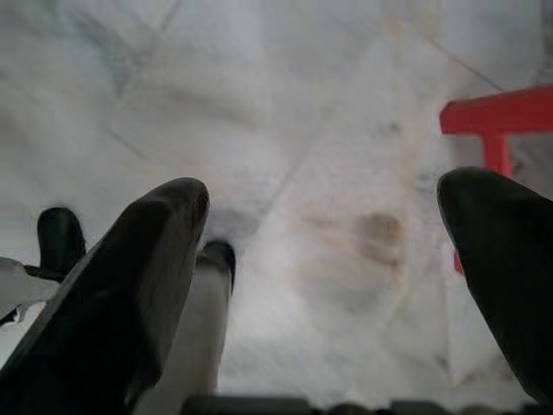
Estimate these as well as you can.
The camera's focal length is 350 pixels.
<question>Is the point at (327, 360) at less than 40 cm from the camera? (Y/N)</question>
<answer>N</answer>
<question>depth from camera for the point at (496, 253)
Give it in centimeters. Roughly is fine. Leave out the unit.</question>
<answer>8</answer>
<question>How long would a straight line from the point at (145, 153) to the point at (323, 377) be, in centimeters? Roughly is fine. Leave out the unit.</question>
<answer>55</answer>
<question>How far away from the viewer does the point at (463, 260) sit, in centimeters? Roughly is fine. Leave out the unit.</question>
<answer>9</answer>
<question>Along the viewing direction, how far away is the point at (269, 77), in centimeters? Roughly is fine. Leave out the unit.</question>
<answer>61</answer>
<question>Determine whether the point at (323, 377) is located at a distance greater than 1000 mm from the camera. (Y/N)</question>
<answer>N</answer>
